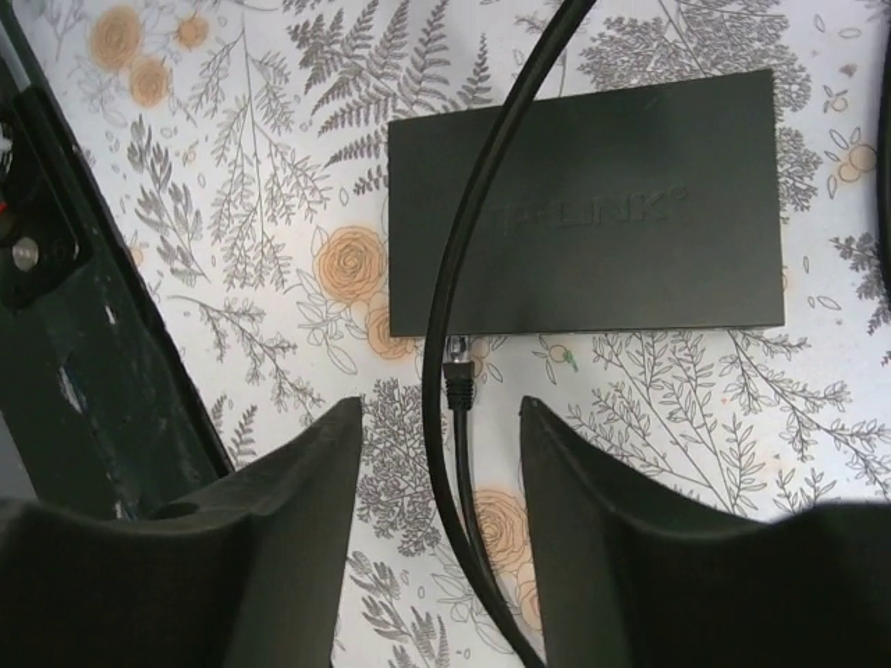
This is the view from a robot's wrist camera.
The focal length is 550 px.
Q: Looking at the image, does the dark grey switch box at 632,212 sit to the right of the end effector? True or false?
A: True.
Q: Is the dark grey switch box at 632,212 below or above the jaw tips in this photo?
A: Above.
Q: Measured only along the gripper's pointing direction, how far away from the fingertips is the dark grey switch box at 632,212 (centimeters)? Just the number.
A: 9.9
